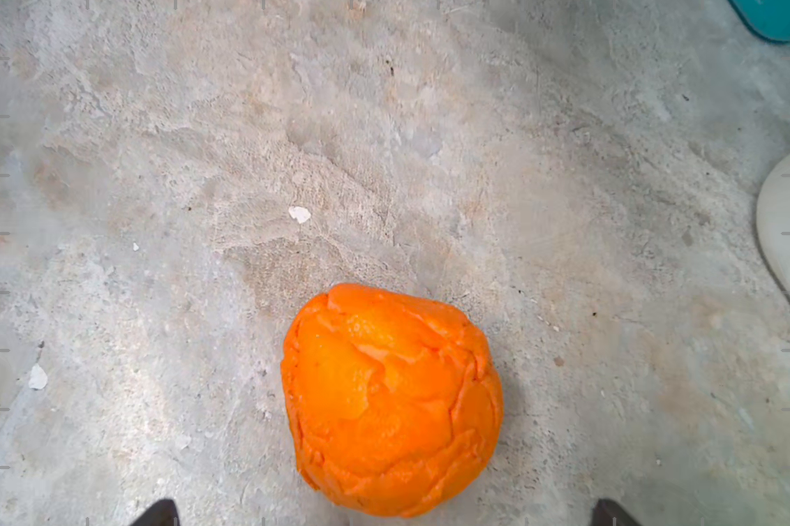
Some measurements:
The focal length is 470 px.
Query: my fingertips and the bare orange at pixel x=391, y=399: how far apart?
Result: 2.7 cm
